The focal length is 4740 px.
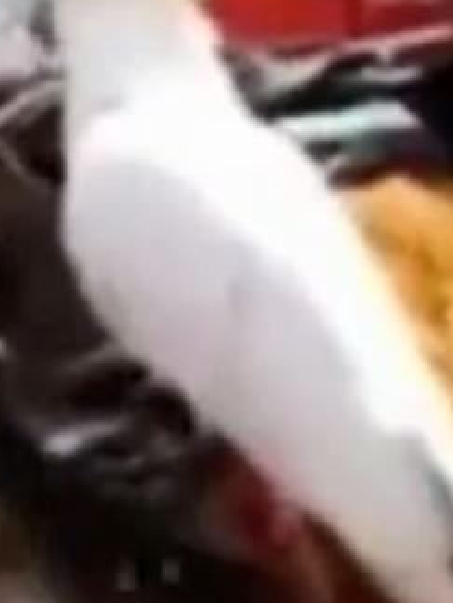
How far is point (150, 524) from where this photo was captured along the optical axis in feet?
10.3

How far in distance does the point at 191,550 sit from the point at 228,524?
30 millimetres

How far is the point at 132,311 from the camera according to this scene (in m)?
2.86

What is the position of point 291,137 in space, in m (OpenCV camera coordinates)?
(0.04, -0.11, 3.23)

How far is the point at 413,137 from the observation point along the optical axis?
317 centimetres

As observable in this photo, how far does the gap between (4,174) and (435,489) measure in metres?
0.62

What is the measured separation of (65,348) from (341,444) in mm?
544

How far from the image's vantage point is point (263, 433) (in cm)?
284

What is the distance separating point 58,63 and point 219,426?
0.36 meters

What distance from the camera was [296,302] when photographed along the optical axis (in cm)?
279

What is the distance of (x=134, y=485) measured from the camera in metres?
3.15

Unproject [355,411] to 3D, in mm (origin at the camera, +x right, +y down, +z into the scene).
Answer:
(75, 64, 2762)

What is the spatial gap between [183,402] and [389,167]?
209mm

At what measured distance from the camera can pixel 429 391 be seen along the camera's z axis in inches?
112

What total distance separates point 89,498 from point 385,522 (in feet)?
1.47

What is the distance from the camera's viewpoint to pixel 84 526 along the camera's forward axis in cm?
316

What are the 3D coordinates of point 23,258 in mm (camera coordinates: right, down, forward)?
(-141, -30, 3277)

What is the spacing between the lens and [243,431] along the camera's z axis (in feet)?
9.38
